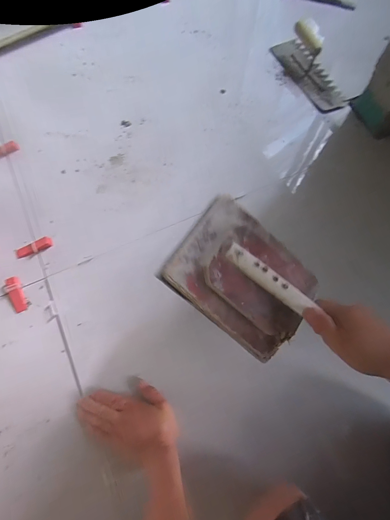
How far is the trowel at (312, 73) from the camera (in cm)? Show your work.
Endpoints: (294, 30), (348, 104)
Actual size ≈ 24.7 cm
Size in pixels = √((348 - 294)² + (104 - 30)²) = 92 px
Focal length ≈ 280 px
Distance from the camera = focal length × actual size / size in pixels = 280 × 24.7 / 92 = 75.2 cm
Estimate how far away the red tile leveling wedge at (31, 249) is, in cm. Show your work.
Endpoints: (16, 257), (52, 240)
Actual size ≈ 8.5 cm
Size in pixels = √((52 - 16)² + (257 - 240)²) = 40 px
Distance from the camera = focal length × actual size / size in pixels = 280 × 8.5 / 40 = 59.5 cm
